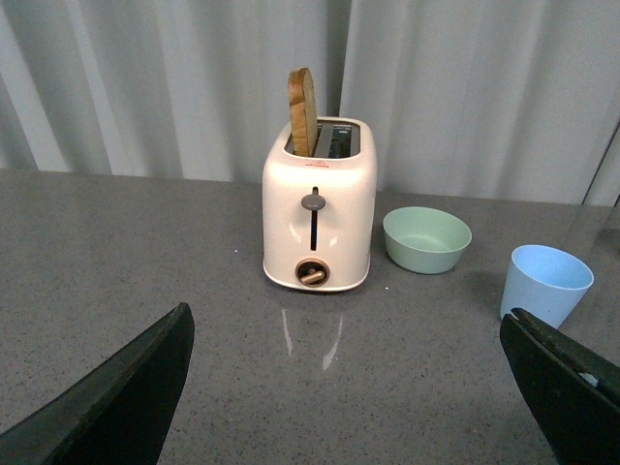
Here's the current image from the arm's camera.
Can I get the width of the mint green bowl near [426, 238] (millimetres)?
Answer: 115 mm
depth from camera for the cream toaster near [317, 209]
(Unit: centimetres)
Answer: 38.1 cm
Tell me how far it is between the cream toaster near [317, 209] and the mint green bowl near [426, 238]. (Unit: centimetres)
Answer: 26.9 cm
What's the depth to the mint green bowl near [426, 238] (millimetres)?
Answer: 587 mm
